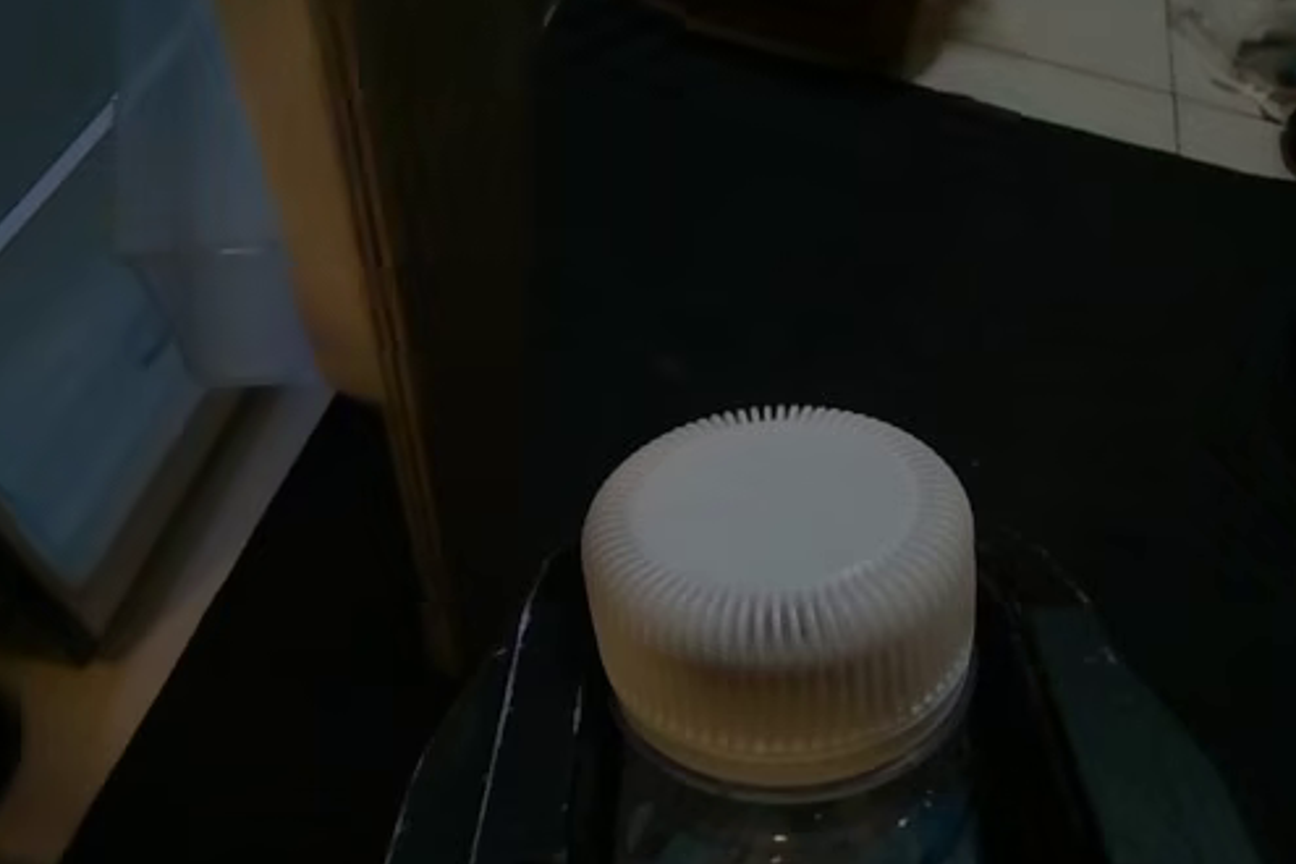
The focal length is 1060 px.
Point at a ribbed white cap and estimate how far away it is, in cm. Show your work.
Pixel: (778, 564)
Edge pixels: (590, 600), (975, 600)
Size in the image = 975 - 590 = 385 px
Real size ≈ 2.6 cm
Depth = focal length * real size / size in the image = 1060 * 2.6 / 385 = 7.2 cm
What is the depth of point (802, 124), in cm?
84.9
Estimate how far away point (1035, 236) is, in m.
0.814
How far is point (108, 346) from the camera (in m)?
0.473
